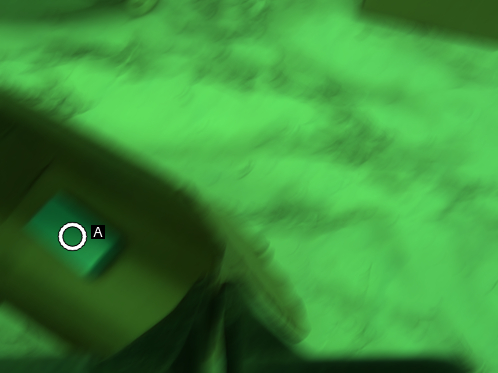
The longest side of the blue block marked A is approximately 5.7 cm.
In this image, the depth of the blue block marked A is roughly 24.9 cm.
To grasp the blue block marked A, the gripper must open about 3.0 cm.
